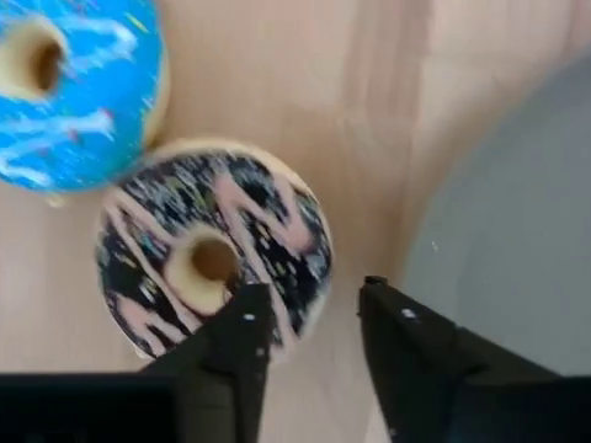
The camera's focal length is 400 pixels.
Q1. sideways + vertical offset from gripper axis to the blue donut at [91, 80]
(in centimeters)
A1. left 6.8cm and up 5.4cm

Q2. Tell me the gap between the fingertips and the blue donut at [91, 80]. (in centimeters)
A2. 9.3cm

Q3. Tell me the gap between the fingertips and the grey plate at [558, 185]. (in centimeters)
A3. 9.5cm

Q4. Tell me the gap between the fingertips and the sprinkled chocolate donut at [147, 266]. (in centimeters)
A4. 5.8cm

